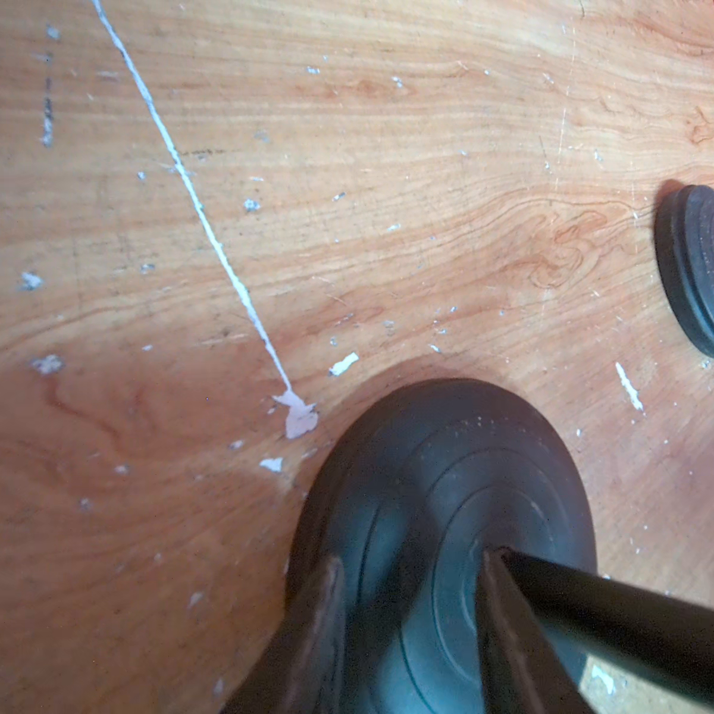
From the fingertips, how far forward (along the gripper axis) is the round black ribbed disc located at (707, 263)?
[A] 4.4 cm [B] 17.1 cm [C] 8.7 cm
[B]
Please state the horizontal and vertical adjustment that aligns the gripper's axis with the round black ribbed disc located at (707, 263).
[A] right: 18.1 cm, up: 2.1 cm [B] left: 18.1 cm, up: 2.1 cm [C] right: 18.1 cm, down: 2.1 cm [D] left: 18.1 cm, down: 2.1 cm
[A]
